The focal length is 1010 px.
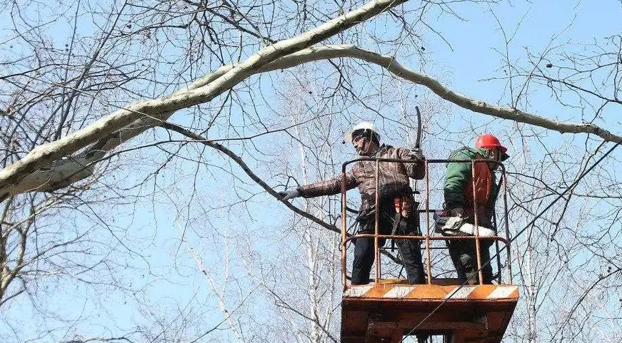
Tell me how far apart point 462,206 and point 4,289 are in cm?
580

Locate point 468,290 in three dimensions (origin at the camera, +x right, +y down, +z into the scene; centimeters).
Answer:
(104, 79, 668)

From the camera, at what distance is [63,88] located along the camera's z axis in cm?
569

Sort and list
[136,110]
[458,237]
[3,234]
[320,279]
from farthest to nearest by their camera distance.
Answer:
1. [320,279]
2. [3,234]
3. [458,237]
4. [136,110]

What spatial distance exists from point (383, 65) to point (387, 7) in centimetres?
103

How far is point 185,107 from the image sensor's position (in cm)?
589

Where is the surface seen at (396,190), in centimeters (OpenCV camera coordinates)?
(62, 14, 727)

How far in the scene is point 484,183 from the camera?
7.32m

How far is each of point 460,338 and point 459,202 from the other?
0.96 meters

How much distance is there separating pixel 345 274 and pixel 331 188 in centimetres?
112

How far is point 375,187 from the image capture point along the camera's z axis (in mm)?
7138

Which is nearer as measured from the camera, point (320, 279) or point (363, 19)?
point (363, 19)

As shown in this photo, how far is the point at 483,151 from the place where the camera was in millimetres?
7496

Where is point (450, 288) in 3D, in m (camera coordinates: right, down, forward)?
(0.94, 0.79, 6.75)

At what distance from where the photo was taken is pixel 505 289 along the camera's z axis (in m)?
6.65

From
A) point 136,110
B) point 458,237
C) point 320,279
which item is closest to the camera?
point 136,110

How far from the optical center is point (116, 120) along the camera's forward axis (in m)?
5.67

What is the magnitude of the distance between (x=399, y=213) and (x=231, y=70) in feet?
6.37

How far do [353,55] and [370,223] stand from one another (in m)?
1.25

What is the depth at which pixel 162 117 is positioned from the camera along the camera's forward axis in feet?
20.5

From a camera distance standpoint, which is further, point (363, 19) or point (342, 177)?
point (342, 177)

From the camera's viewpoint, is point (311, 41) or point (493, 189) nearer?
point (311, 41)

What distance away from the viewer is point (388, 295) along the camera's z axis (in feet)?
22.0
